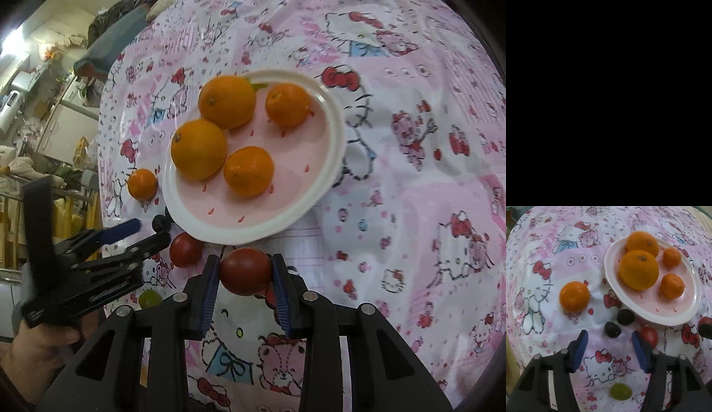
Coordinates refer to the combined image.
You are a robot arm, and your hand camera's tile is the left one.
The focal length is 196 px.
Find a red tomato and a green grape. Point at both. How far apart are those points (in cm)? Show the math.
Red tomato: at (186, 249), depth ≈ 18.4 cm
Green grape: at (149, 298), depth ≈ 19.5 cm
Gap across the image ≈ 8.5 cm
Depth gap = 19.5 - 18.4 = 1.1 cm
Distance = sqrt(gap across the image^2 + depth gap^2) = sqrt(8.5^2 + 1.1^2) = 8.6 cm
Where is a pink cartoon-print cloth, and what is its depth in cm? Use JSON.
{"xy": [411, 190], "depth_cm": 11.4}
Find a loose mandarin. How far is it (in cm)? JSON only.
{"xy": [143, 184], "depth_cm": 22.8}
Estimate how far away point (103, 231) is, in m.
0.183
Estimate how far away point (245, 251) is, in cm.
11.1
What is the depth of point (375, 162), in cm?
12.5
